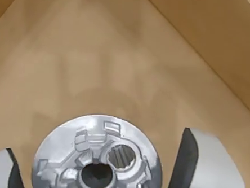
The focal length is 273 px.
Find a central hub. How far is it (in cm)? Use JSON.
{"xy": [95, 182], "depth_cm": 11.3}
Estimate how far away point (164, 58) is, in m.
0.165
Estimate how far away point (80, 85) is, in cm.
16.9
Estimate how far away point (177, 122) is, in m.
0.173
